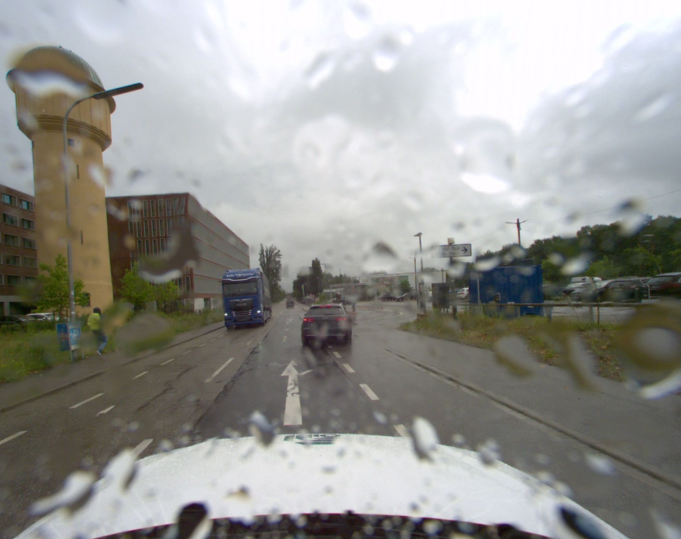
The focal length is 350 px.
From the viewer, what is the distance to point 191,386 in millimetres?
6297

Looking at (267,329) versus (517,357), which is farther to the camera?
(267,329)

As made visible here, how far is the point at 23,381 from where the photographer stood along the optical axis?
746 centimetres

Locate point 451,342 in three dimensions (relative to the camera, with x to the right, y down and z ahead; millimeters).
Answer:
(3252, 2186, 10567)

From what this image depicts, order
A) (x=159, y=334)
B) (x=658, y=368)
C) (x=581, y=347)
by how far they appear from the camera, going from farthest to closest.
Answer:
(x=159, y=334)
(x=581, y=347)
(x=658, y=368)

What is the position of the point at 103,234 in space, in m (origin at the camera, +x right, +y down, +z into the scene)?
(-34.67, -5.06, 48.32)

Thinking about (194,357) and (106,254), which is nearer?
(194,357)

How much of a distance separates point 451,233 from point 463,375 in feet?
30.9

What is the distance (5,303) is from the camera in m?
45.9

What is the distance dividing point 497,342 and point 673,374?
411cm

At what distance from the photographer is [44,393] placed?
651cm

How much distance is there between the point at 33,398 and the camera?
20.1ft

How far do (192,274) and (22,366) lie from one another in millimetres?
53836

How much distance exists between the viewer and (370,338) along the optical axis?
1333cm

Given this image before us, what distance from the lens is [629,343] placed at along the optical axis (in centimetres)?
665

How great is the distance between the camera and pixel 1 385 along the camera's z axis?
7289 millimetres

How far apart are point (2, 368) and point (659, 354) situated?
13608 millimetres

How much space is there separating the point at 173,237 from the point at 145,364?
55657 millimetres

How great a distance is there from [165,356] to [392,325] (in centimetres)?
1126

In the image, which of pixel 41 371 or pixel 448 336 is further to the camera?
pixel 448 336

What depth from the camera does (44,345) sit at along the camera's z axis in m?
9.16

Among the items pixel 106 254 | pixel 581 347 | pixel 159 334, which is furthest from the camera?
pixel 106 254

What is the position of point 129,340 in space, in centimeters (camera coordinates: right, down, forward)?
(-969, 317, 1482)
